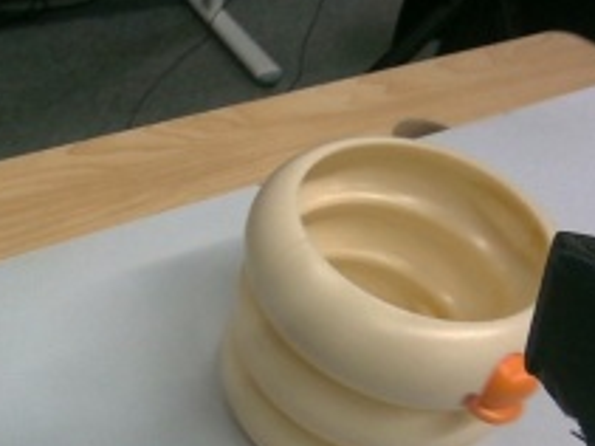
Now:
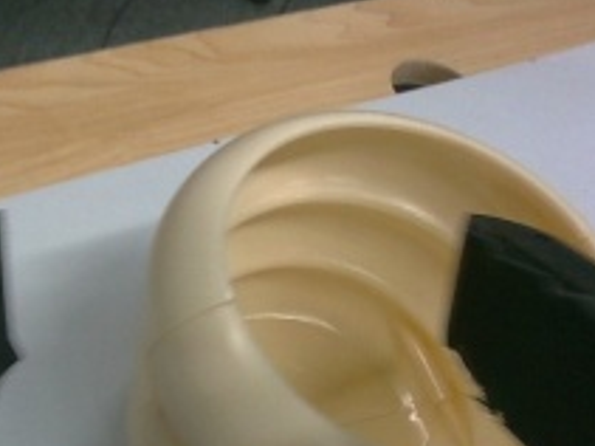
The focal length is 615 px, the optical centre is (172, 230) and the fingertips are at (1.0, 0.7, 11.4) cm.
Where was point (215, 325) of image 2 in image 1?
[301, 254]
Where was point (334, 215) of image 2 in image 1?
[364, 217]
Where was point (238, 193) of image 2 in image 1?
[301, 183]
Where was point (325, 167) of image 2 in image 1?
[355, 179]
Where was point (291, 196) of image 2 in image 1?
[334, 198]
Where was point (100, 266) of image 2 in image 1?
[181, 276]
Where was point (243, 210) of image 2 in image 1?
[304, 205]
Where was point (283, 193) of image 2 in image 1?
[328, 196]
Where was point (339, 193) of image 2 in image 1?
[366, 197]
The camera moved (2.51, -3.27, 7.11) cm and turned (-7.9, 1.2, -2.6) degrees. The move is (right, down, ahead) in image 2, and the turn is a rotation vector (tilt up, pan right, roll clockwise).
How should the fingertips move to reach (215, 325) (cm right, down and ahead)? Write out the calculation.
In image 1: (301, 254)
Lens distortion: small
Without the rotation = (301, 254) rotated by (7.9, -1.2, 2.6) degrees = (289, 175)
Parallax in y = 175 - 325 = -150 px
Pixels from centre = 175 - 230 = -55 px
Depth = (focal length × move down - pixels from centre × move ahead) / parallax = (615 × (-3.27) - (-55) × 7.11) / (-150) = (-2011.05 - (-391.05)) / (-150) = -1620 / (-150) = 10.8 cm
Right of the camera = (x - centre x) × depth / focal length = (215 - 172) × 10.8 / 615 = 0.8 cm
Down from the camera = (y - centre y) × depth / focal length = (325 - 230) × 10.8 / 615 = 1.7 cm
Offset = (right, down, depth) - fingertips = (0.8, 1.7, 10.8) - (1.0, 0.7, 11.4) = (-0.2, 1.0, -0.6) cm
Between the fingers? yes
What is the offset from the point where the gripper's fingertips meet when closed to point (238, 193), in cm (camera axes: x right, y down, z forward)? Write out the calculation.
In image 1: (301, 183)
Lens distortion: small
Without the rotation = (301, 183) rotated by (7.9, -1.2, 2.6) degrees = (294, 102)
Parallax in y = 102 - 193 = -91 px
Pixels from centre = 102 - 230 = -128 px
Depth = (focal length × move down - pixels from centre × move ahead) / parallax = (615 × (-3.27) - (-128) × 7.11) / (-91) = (-2011.05 - (-910.08)) / (-91) = -1100.97 / (-91) = 12.1 cm
Right of the camera = (x - centre x) × depth / focal length = (238 - 172) × 12.1 / 615 = 1.3 cm
Down from the camera = (y - centre y) × depth / focal length = (193 - 230) × 12.1 / 615 = -0.7 cm
Offset = (right, down, depth) - fingertips = (1.3, -0.7, 12.1) - (1.0, 0.7, 11.4) = (0.3, -1.4, 0.7) cm
Between the fingers? maybe
